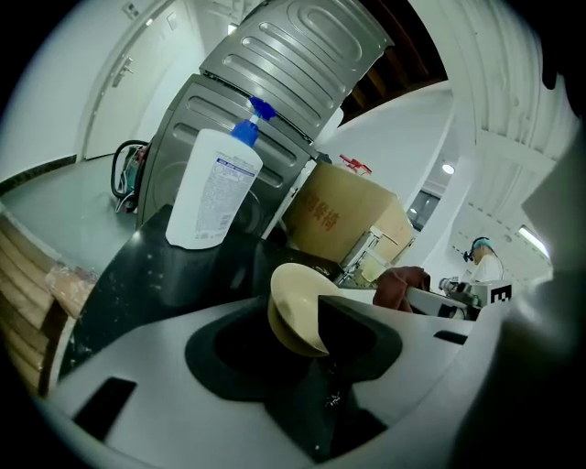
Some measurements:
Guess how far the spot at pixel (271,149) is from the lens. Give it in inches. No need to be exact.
17
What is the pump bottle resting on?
The pump bottle is resting on a shiny black surface.
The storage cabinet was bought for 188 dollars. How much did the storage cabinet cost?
The storage cabinet cost 188 dollars.
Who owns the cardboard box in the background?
The photo can't tell us who owns the cardboard box.
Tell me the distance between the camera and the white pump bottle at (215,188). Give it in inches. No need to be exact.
5
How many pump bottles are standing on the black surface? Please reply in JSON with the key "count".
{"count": 1}
